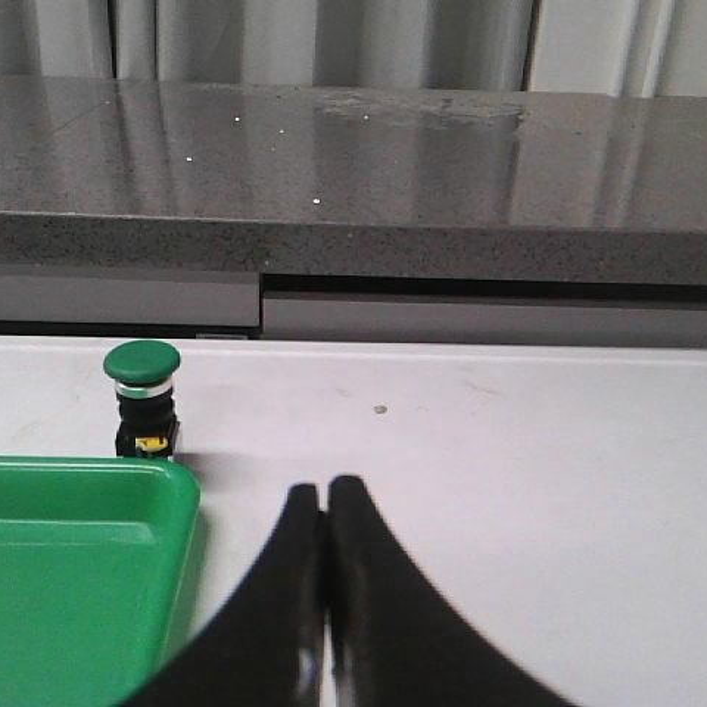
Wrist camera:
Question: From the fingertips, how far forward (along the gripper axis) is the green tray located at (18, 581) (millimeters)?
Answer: 179 mm

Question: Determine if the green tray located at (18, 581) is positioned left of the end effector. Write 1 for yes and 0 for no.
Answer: 1

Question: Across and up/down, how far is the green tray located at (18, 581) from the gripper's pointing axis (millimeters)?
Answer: left: 144 mm, then down: 154 mm

